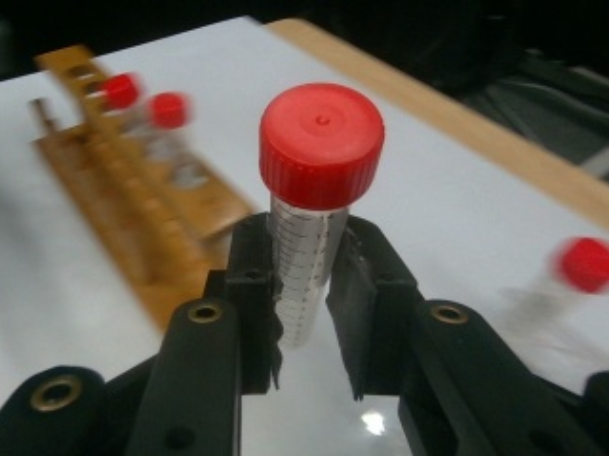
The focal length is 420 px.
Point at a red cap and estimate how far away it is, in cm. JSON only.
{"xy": [322, 120], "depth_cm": 5.6}
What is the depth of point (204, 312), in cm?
7.2
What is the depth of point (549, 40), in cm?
179.5
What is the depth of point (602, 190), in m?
0.40
